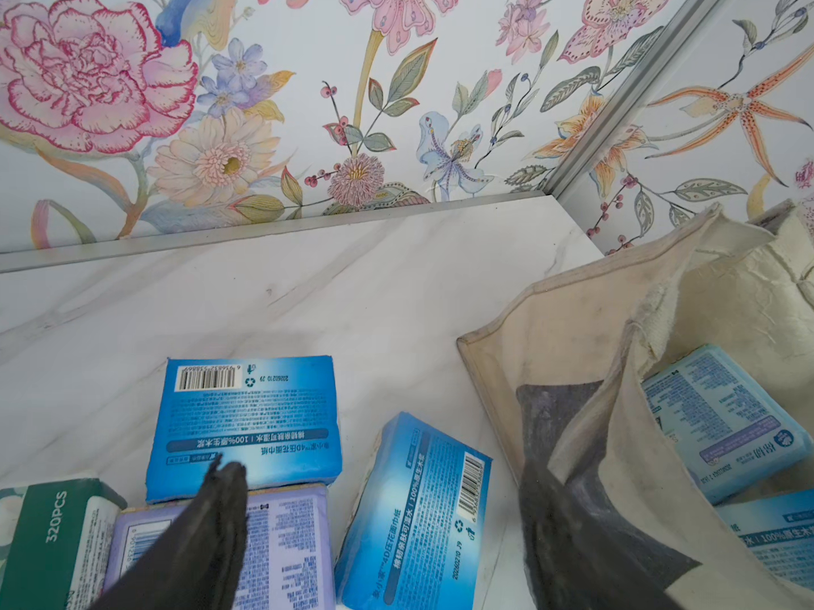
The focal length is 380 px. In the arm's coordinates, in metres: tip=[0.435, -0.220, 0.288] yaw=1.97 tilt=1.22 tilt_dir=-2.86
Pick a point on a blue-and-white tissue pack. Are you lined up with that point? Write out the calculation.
Blue-and-white tissue pack: at (737, 437)
Spot straight below the gripper: (281, 575)
Gap right in the image ≈ 0.353 m
Gap up in the image ≈ 0.090 m
Image right, in the arm's axes = (cos(yaw), sin(yaw)) = (cos(1.97), sin(1.97)) = (-0.389, 0.921)
Image up, in the arm's axes = (-sin(yaw), cos(yaw)) = (-0.921, -0.389)
Move = gap right × image right + gap up × image up = 0.353 × (-0.389, 0.921) + 0.090 × (-0.921, -0.389) = (-0.220, 0.290) m
Goal = tip + move = (0.435, -0.220) + (-0.220, 0.290) = (0.215, 0.070) m
Distance to move = √((-0.220)² + 0.290²) = 0.364 m
Lined up (within 0.02 m)? 0.364 ≥ 0.02, so no
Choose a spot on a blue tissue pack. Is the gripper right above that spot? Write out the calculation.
Blue tissue pack: at (252, 411)
Spot straight below the gripper: (281, 575)
Gap right in the image ≈ -0.041 m
Gap up in the image ≈ 0.091 m
Image right, in the arm's axes = (cos(yaw), sin(yaw)) = (cos(1.97), sin(1.97)) = (-0.389, 0.921)
Image up, in the arm's axes = (-sin(yaw), cos(yaw)) = (-0.921, -0.389)
Move = gap right × image right + gap up × image up = -0.041 × (-0.389, 0.921) + 0.091 × (-0.921, -0.389) = (-0.068, -0.073) m
Goal = tip + move = (0.435, -0.220) + (-0.068, -0.073) = (0.367, -0.293) m
Distance to move = √((-0.068)² + (-0.073)²) = 0.100 m
Lined up (within 0.02 m)? 0.100 ≥ 0.02, so no
